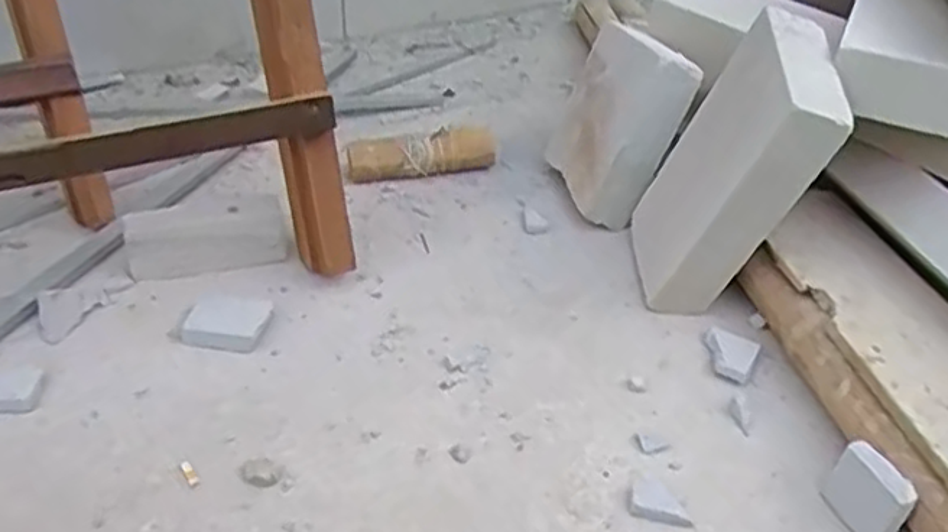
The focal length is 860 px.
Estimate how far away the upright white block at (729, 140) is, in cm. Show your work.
Opposite edges: (823, 28), (648, 308)
Actual span: about 40.7 cm
Span in pixels = sqrt((823 - 648)^2 + (308 - 28)^2) = 330 px
Depth = focal length * actual span / span in pixels = 860 * 40.7 / 330 = 106.1 cm
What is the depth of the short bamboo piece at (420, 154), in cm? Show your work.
Opposite edges: (347, 165), (495, 144)
Actual span: about 24.0 cm
Span in pixels = sqrt((495 - 347)^2 + (165 - 144)^2) = 149 px
Depth = focal length * actual span / span in pixels = 860 * 24.0 / 149 = 138.5 cm
